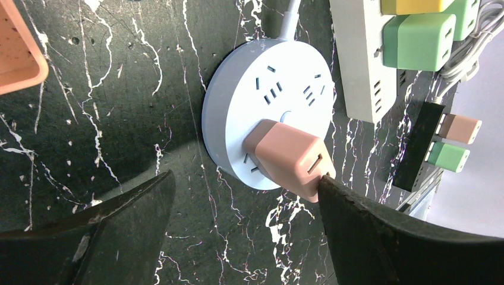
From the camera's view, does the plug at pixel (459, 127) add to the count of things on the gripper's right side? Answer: yes
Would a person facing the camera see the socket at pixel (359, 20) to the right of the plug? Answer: yes
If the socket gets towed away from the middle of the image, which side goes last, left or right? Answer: left
